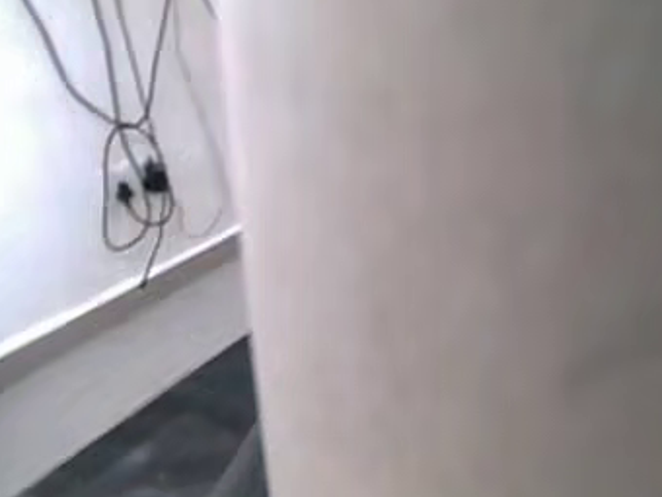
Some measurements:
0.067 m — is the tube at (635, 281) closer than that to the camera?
Yep
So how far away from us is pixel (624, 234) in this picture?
Approx. 4.5 cm
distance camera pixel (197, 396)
Approx. 31.0 cm
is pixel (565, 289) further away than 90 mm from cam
Nope
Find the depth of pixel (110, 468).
Approx. 27.5 cm
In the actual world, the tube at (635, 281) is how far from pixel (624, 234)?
Approx. 0.3 cm
